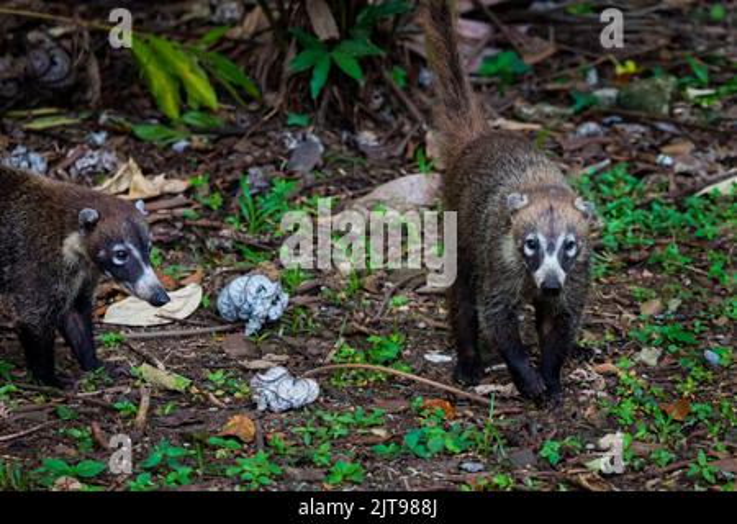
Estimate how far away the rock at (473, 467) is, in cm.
502.3
